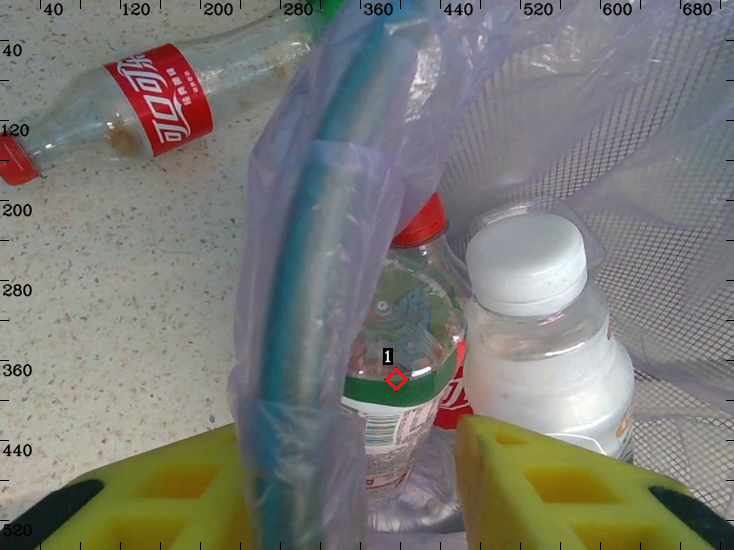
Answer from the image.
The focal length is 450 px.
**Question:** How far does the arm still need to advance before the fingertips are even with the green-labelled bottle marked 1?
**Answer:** 48 mm

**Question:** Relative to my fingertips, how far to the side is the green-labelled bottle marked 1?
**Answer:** 8 mm to the right

